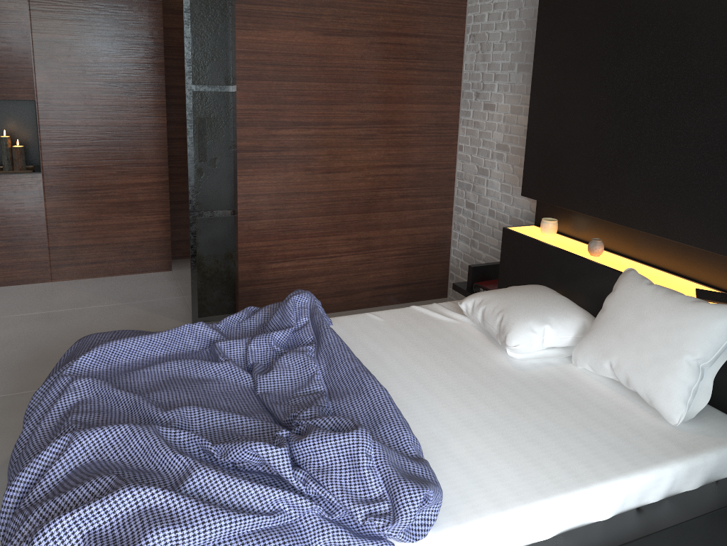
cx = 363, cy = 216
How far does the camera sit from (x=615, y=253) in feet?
9.68

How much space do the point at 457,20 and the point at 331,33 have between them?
884mm

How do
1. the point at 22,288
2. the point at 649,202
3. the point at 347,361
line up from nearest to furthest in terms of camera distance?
the point at 347,361
the point at 649,202
the point at 22,288

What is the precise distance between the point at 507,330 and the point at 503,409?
1.44 feet

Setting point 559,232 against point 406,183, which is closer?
point 559,232

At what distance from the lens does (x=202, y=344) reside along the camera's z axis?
7.97 ft

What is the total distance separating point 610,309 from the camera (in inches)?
95.7

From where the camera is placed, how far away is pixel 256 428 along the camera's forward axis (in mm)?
1828

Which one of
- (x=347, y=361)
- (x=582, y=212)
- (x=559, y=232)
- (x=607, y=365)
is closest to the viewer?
(x=347, y=361)

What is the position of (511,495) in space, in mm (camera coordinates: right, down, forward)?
(408, 767, 1728)

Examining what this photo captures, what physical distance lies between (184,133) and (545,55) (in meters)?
2.98

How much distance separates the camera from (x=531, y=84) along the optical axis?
3272mm

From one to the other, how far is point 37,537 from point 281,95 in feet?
9.09

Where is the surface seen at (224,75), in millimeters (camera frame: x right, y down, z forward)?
(-803, -821, 3630)

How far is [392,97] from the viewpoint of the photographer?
157 inches

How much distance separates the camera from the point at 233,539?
4.49ft

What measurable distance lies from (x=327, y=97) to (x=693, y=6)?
2.05 metres

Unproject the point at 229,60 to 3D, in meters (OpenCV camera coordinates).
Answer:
(-0.77, -0.90, 3.62)

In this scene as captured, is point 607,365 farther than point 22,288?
No

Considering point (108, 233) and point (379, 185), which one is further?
point (108, 233)

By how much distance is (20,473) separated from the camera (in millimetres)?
1585

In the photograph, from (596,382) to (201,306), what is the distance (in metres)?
2.41

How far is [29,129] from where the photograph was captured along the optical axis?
15.1 feet
